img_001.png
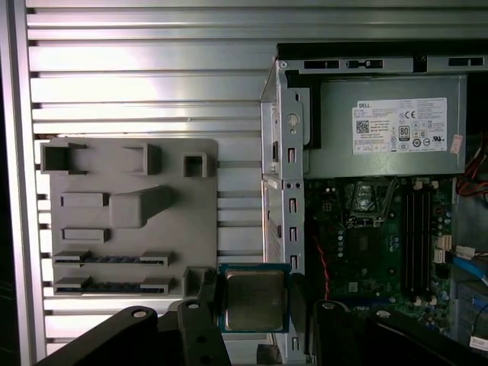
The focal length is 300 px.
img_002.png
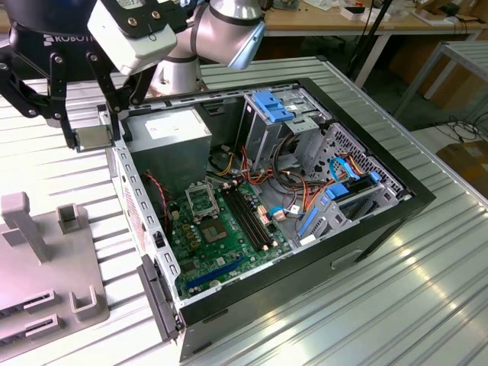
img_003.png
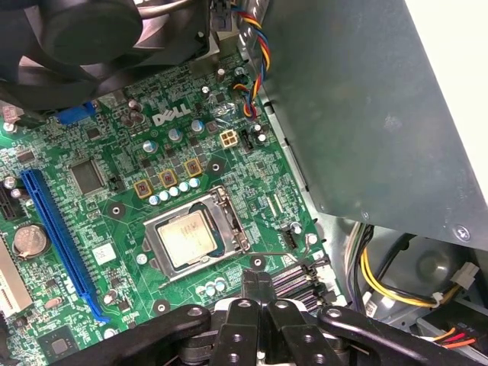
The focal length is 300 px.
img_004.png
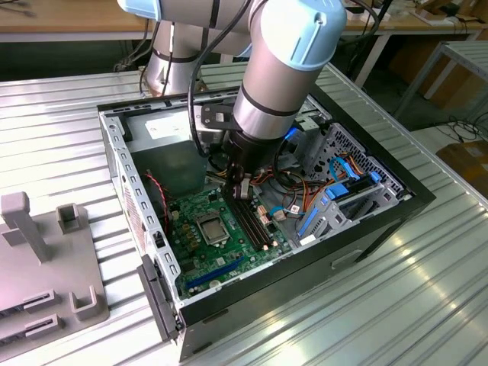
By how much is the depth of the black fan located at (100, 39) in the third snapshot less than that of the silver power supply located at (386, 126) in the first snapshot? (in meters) 0.127 metres
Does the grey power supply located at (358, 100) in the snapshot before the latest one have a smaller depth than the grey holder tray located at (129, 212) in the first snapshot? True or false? true
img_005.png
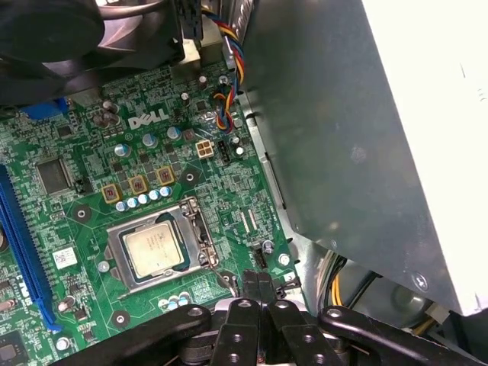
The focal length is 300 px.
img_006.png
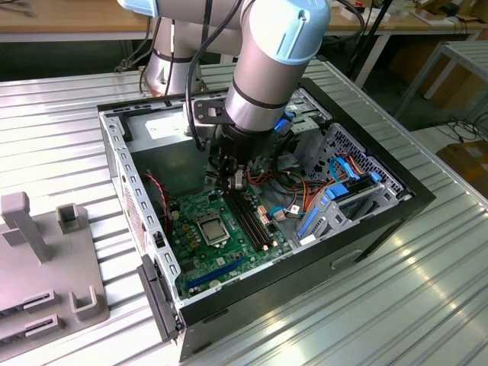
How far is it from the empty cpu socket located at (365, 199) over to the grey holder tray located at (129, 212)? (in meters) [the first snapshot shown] ~0.283 metres
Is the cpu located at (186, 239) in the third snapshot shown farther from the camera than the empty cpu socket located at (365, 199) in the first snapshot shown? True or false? false
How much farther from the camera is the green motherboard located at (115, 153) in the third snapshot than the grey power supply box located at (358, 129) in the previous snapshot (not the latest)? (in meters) 0.113 metres
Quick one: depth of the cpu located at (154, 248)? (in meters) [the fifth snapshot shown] ~0.199 metres
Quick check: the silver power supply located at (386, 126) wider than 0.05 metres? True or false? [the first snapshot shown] true
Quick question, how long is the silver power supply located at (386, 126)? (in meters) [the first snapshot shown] ~0.118 metres
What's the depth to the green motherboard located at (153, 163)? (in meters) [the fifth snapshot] ~0.204 metres
